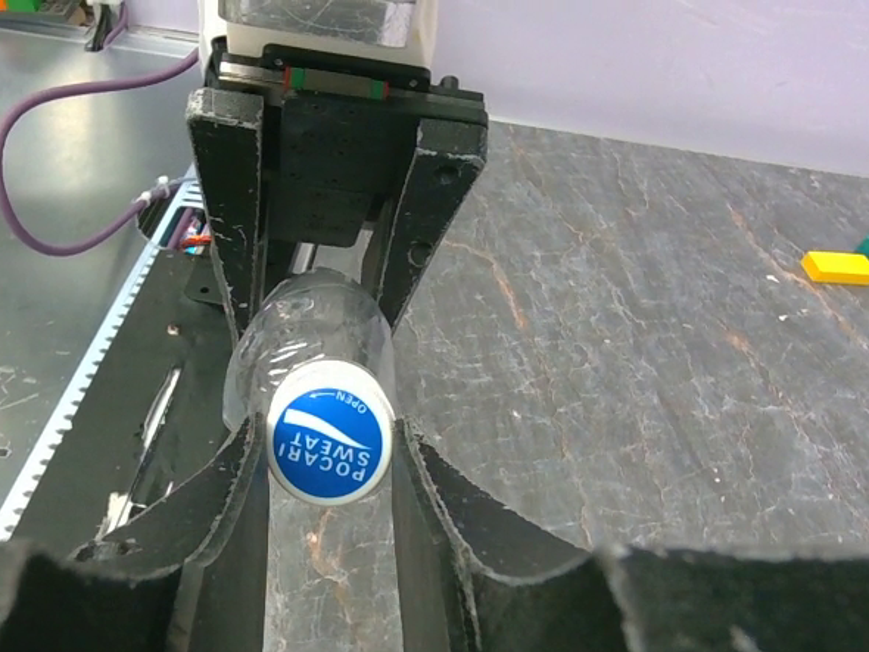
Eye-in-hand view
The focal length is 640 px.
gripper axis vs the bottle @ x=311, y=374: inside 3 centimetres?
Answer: Yes
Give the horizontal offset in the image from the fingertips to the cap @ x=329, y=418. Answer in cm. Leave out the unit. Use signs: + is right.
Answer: -0.1
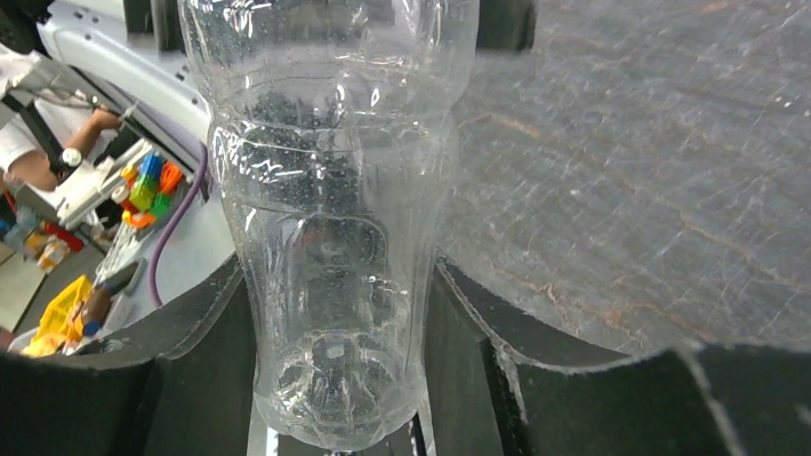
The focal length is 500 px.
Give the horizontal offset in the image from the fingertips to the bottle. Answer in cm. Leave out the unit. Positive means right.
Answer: -0.2
